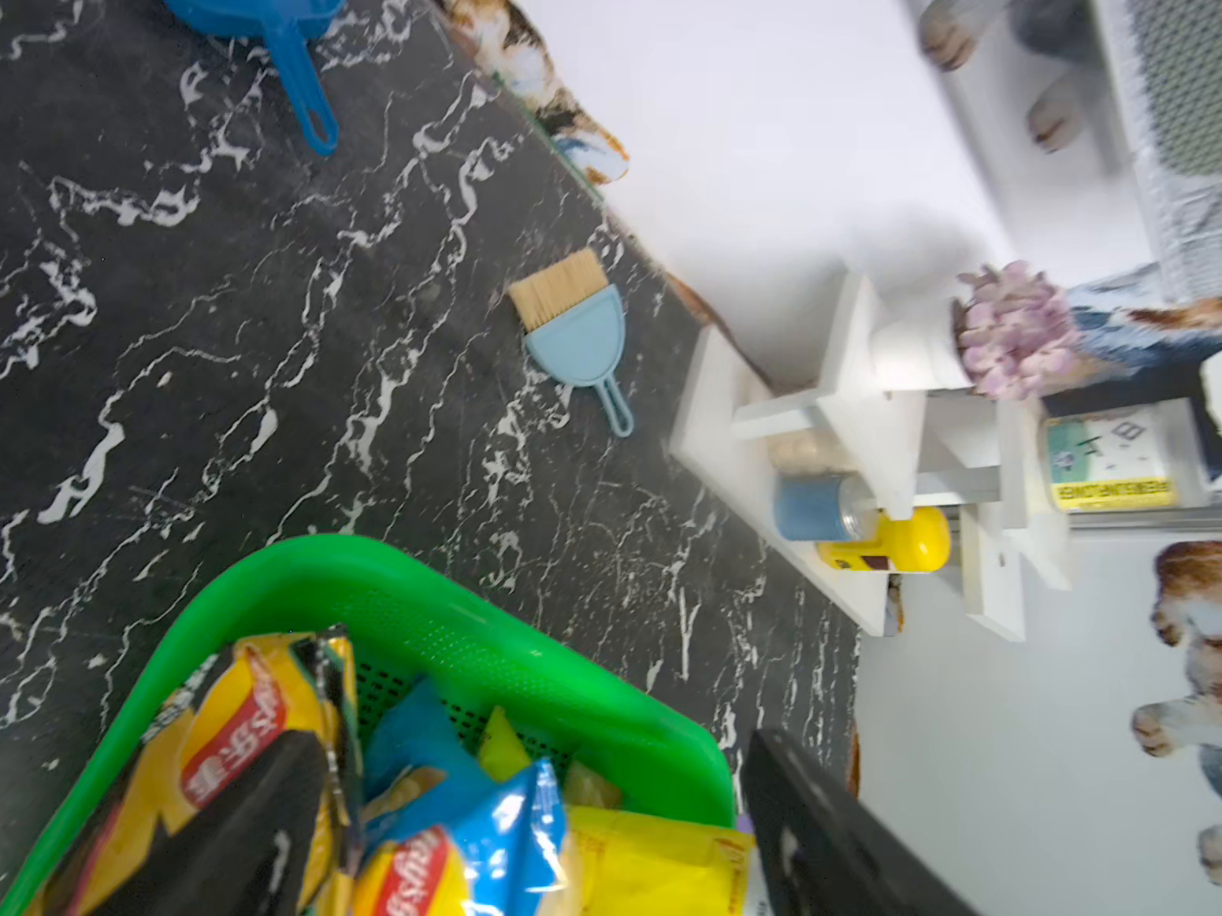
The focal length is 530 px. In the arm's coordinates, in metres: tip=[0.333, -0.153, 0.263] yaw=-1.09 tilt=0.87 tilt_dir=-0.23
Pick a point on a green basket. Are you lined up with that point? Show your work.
Green basket: pixel (310, 583)
Going straight down, the gripper lands at: (359, 665)
Offset right in the image: about 0.004 m
Offset up in the image: about 0.019 m
Image right, in the arm's axes = (cos(yaw), sin(yaw)) = (cos(-1.09), sin(-1.09)) = (0.462, -0.887)
Image up, in the arm's axes = (-sin(yaw), cos(yaw)) = (0.887, 0.462)
Move = offset right * image right + offset up * image up = 0.004 * (0.462, -0.887) + 0.019 * (0.887, 0.462) = (0.019, 0.005) m
Target = tip + move = (0.333, -0.153) + (0.019, 0.005) = (0.352, -0.148) m
Distance to move = sqrt(0.019^2 + 0.005^2) = 0.01965 m
Lined up (within 0.02 m)? 0.01965 < 0.02, so yes
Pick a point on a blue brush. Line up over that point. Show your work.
Blue brush: pixel (567, 301)
Going straight down, the gripper lands at: (359, 665)
Offset right in the image: about 0.222 m
Offset up in the image: about 0.231 m
Image right, in the arm's axes = (cos(yaw), sin(yaw)) = (cos(-1.09), sin(-1.09)) = (0.462, -0.887)
Image up, in the arm's axes = (-sin(yaw), cos(yaw)) = (0.887, 0.462)
Move = offset right * image right + offset up * image up = 0.222 * (0.462, -0.887) + 0.231 * (0.887, 0.462) = (0.307, -0.090) m
Target = tip + move = (0.333, -0.153) + (0.307, -0.090) = (0.640, -0.243) m
Distance to move = sqrt(0.307^2 + (-0.090)^2) = 0.320 m
Lined up already (within 0.02 m)? 0.320 >= 0.02, so no
